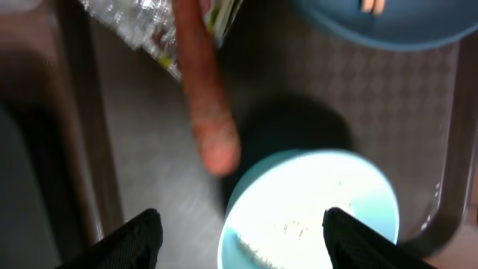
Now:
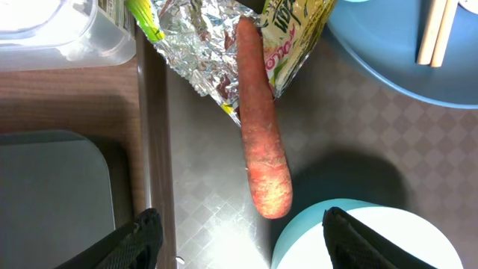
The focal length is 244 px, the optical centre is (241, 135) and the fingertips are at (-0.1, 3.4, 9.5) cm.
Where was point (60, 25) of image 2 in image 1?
out of view
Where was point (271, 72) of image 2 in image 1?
[208, 16]
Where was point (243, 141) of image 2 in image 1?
[185, 96]
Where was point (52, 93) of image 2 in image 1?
out of view
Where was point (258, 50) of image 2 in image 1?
out of view
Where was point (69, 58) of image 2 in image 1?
out of view
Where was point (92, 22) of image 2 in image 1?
out of view
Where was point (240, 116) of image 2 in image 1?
[180, 69]
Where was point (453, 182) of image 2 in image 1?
[392, 129]
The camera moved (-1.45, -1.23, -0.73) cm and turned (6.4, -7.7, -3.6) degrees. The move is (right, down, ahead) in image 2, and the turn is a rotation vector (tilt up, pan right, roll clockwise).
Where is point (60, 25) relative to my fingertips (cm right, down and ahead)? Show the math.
In image 1: out of view, so can't triangulate
Depth by eye ≈ 8.3 cm
Right of the camera = (x - centre x) × depth / focal length = (60 - 241) × 8.3 / 244 = -6.2 cm
Down from the camera = (y - centre y) × depth / focal length = (25 - 135) × 8.3 / 244 = -3.7 cm
From the fingertips = (right, down, depth) - fingertips = (-6.2, -3.7, 8.3) - (-0.1, 3.4, 9.5) = (-6.1, -7.1, -1.2) cm
Would closing now pinch that exact spot? no
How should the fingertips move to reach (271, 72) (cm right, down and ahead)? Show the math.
In image 1: (208, 16)
Lens distortion: small
With the camera's turn undone = (208, 16) rotated by (-6.4, 7.7, 3.6) degrees = (248, 48)
Disparity in y = 48 - 72 = -24 px
Pixels from centre = 48 - 135 = -87 px
Depth = (focal length × move down - pixels from centre × move ahead) / disparity = (244 × (-1.23) - (-87) × (-0.73)) / (-24) = (-300.12 - 63.51) / (-24) = -363.63 / (-24) = 15.2 cm
Right of the camera = (x - centre x) × depth / focal length = (271 - 241) × 15.2 / 244 = 1.9 cm
Down from the camera = (y - centre y) × depth / focal length = (72 - 135) × 15.2 / 244 = -3.9 cm
From the fingertips = (right, down, depth) - fingertips = (1.9, -3.9, 15.2) - (-0.1, 3.4, 9.5) = (2.0, -7.3, 5.7) cm
Would closing now pinch that exact spot? no
